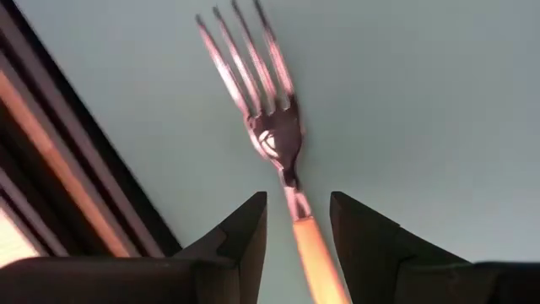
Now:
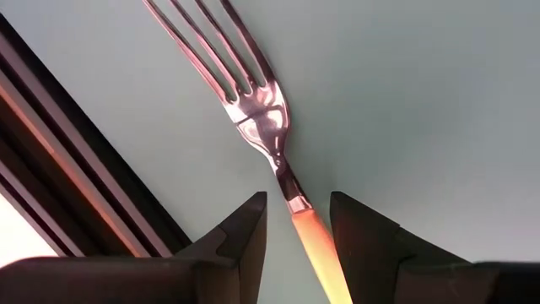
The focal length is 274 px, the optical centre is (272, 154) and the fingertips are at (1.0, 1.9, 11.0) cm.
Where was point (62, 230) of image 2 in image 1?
[50, 230]
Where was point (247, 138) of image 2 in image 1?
[262, 152]
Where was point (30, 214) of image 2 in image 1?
[16, 212]
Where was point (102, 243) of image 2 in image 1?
[88, 244]
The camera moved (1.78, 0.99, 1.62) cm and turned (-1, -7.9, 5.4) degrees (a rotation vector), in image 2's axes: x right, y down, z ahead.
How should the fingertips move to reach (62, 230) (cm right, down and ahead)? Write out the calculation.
Same point in image 1: (50, 230)
Lens distortion: small
Corrected for the turn = (50, 230) rotated by (1, 7.9, -5.4) degrees = (114, 235)
Disparity in x = 114 - 62 = 52 px
Pixels from centre = 114 - 272 = -158 px
Depth = (focal length * move right - pixels from centre * move ahead) / disparity = (274 * 1.78 - (-158) * 1.62) / 52 = (487.72 - (-255.96)) / 52 = 743.68 / 52 = 14.3 cm
Right of the camera = (x - centre x) * depth / focal length = (62 - 272) * 14.3 / 274 = -11.0 cm
Down from the camera = (y - centre y) * depth / focal length = (230 - 154) * 14.3 / 274 = 4.0 cm
Offset = (right, down, depth) - fingertips = (-11.0, 4.0, 14.3) - (1.0, 1.9, 11.0) = (-12.0, 2.1, 3.3) cm
Would the fingertips close on that exact spot? no
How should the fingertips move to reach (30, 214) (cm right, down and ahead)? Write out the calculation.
Same point in image 1: (16, 212)
Lens distortion: small
Corrected for the turn = (16, 212) rotated by (1, 7.9, -5.4) degrees = (85, 221)
Disparity in x = 85 - 30 = 55 px
Pixels from centre = 85 - 272 = -187 px
Depth = (focal length * move right - pixels from centre * move ahead) / disparity = (274 * 1.78 - (-187) * 1.62) / 55 = (487.72 - (-302.94)) / 55 = 790.66 / 55 = 14.4 cm
Right of the camera ≈ -12.9 cm
Down from the camera ≈ 3.2 cm
Offset = (right, down, depth) - fingertips = (-12.9, 3.2, 14.4) - (1.0, 1.9, 11.0) = (-13.9, 1.3, 3.4) cm
Would the fingertips close on that exact spot? no
